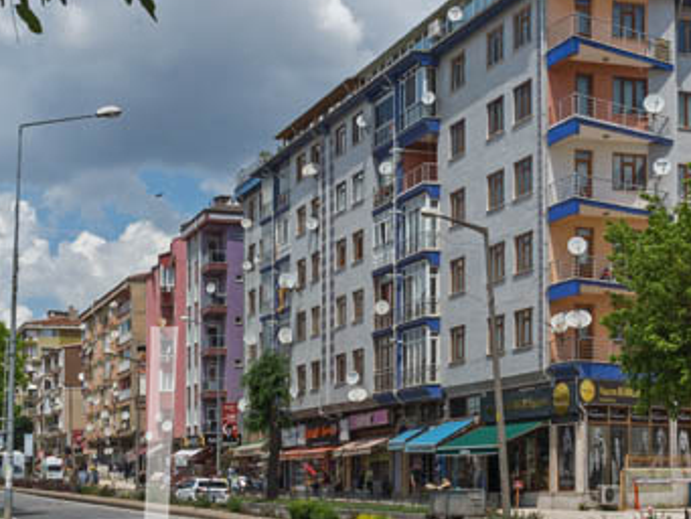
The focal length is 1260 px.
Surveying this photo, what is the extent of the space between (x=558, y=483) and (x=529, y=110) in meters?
13.5

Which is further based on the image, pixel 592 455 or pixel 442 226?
pixel 442 226

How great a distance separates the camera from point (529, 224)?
46.8 m

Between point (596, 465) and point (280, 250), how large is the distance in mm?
31408

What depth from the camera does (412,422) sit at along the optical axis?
2154 inches

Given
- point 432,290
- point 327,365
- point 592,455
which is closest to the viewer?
point 592,455

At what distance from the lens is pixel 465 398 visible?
165ft

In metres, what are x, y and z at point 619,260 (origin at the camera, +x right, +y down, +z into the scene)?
(6.53, 0.05, 31.57)

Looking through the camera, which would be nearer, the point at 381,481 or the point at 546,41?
the point at 546,41

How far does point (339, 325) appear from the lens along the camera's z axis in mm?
63035

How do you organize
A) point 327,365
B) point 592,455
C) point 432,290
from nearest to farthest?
point 592,455, point 432,290, point 327,365

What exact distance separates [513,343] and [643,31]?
12287 millimetres

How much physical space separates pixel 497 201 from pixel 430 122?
6.35 meters

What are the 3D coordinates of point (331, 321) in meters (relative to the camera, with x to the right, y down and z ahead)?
(-0.78, 3.13, 63.84)

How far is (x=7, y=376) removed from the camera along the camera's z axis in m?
43.1

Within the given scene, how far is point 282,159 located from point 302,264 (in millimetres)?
7422

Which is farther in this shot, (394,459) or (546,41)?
(394,459)

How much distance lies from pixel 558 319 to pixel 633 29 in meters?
12.0

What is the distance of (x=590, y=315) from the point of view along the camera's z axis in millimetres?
43075

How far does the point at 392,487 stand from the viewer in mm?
56969

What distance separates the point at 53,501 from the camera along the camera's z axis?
61.4 meters

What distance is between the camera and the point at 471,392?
49.7 metres

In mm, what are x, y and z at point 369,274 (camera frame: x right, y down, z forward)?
(1053, 727, 59132)
